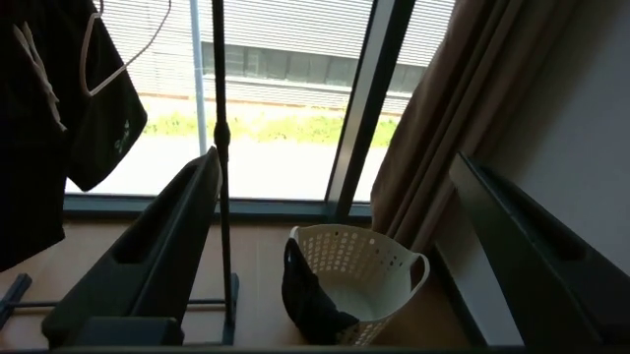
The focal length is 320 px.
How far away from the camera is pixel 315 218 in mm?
1604

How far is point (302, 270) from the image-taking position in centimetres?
95.4

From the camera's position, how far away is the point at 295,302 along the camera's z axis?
101.8cm
